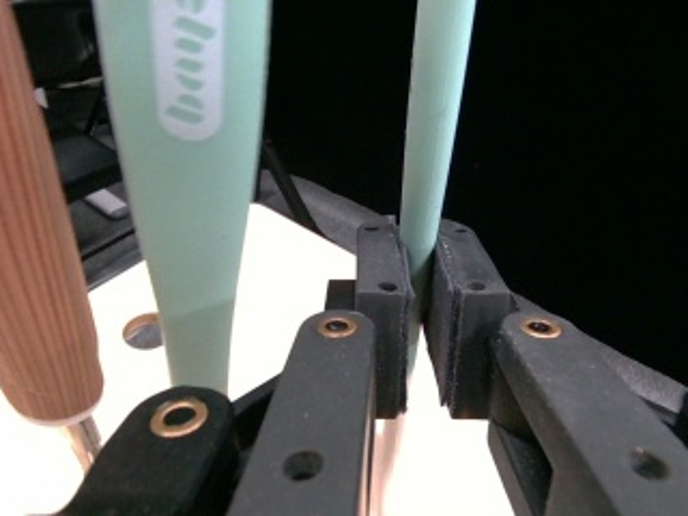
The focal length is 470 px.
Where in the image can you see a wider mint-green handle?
(192,194)

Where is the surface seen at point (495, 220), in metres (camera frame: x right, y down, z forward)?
(0.464, -0.115, 1.393)

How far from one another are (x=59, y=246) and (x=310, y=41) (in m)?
1.56

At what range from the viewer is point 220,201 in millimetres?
75

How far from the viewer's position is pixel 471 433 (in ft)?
1.49

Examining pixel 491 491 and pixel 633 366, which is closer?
pixel 491 491

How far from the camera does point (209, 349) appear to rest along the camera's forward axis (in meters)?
0.10

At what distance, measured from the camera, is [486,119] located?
1252mm

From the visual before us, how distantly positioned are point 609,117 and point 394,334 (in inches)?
48.07

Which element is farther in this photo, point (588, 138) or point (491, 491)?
point (588, 138)

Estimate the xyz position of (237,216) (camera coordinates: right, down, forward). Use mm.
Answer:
(-18, -7, 80)

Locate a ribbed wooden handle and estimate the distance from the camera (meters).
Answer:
(7, 216), 0.073 meters

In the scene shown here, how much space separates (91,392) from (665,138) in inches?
49.33

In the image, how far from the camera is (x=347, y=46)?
1.42 meters

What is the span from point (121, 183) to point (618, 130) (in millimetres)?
1499

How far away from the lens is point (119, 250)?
1.46 meters

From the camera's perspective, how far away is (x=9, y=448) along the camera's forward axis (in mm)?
384

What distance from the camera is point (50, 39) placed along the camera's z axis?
0.93 meters

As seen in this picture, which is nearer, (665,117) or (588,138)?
(665,117)
